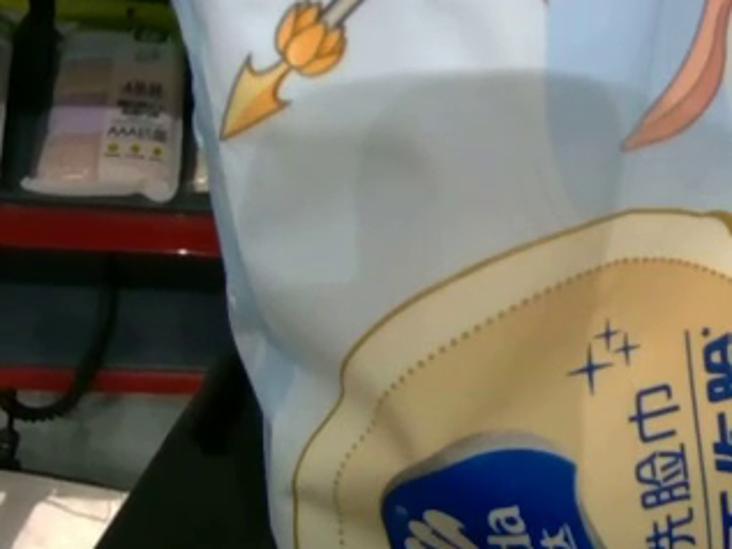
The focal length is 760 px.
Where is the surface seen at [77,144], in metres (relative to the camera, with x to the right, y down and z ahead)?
(-0.261, -0.120, 0.718)

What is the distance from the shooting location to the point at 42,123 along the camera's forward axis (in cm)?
74.2

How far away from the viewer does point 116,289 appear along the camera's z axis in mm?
1097

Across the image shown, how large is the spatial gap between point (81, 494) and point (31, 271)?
336 millimetres

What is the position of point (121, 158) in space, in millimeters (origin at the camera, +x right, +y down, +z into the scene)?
(-221, -106, 712)

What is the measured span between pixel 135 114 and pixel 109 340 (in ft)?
1.45

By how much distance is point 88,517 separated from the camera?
90.6cm

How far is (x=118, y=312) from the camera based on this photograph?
1089 millimetres

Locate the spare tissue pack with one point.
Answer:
[573,190]

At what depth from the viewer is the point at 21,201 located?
703 mm

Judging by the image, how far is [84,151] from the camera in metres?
0.71

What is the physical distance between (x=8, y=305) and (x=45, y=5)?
1.497ft

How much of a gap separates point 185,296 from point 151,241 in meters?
0.40

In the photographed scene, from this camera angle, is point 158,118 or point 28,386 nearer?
point 158,118

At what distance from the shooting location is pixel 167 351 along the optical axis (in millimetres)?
1077

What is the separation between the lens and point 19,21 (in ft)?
2.51
